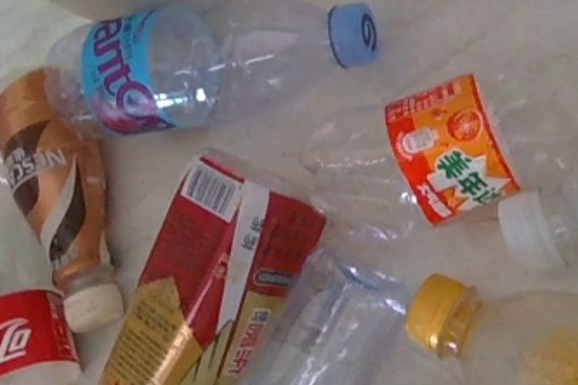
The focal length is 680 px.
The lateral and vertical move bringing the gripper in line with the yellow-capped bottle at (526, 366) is 8 cm right and 12 cm down.
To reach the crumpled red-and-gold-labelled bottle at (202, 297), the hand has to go left.
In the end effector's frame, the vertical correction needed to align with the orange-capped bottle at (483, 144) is 6 cm down.
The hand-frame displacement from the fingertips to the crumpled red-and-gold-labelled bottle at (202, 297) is 5 cm left, 14 cm down and 17 cm forward.
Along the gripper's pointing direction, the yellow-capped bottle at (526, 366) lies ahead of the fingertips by 11 cm.
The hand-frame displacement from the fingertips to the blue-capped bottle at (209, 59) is 5 cm left, 6 cm down and 26 cm forward.
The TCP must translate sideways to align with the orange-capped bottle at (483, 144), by 7 cm right.
